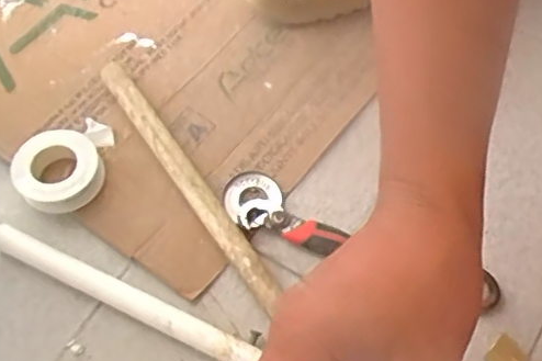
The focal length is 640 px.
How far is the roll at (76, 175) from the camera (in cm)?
52.7
